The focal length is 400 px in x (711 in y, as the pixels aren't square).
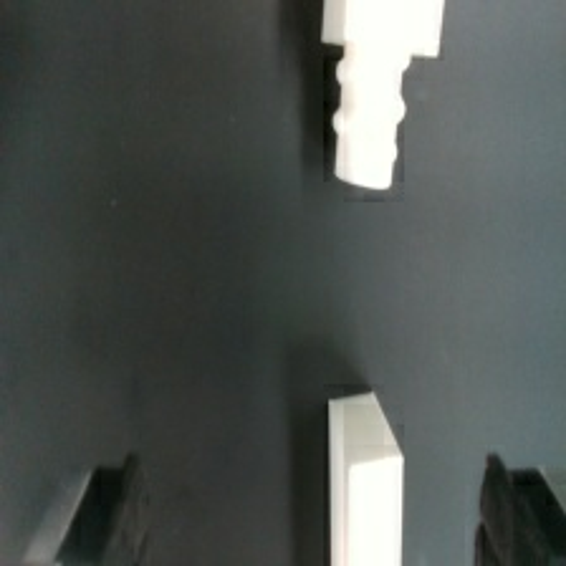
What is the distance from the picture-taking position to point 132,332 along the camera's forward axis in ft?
0.51

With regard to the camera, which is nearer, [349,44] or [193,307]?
[349,44]

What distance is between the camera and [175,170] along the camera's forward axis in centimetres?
14.7

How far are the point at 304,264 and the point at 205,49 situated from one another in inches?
2.31

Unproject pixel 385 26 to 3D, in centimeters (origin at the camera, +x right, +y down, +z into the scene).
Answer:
(3.0, -4.3, 12.1)

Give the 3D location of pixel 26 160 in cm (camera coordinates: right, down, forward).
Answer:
(-9.1, -2.3, 13.9)

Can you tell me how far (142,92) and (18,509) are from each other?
10.6 centimetres

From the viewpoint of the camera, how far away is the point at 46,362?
151 millimetres

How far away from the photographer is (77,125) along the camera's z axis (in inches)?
5.50

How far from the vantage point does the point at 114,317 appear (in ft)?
0.50

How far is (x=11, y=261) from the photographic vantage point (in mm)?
144

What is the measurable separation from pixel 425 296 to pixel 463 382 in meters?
0.03

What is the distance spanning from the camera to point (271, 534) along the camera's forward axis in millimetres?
179

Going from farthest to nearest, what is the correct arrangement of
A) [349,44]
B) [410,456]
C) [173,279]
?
[410,456]
[173,279]
[349,44]

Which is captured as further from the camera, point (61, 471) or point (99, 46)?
point (61, 471)

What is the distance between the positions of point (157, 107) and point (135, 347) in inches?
2.07

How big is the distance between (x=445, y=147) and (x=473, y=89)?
0.02 metres

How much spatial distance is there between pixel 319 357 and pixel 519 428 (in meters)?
0.10

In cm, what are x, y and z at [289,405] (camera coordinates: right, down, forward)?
(0.1, 3.0, 17.0)

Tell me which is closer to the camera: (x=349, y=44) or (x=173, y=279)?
(x=349, y=44)

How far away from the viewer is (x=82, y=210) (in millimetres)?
144

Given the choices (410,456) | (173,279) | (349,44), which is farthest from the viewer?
(410,456)

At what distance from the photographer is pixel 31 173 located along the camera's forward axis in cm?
14.0
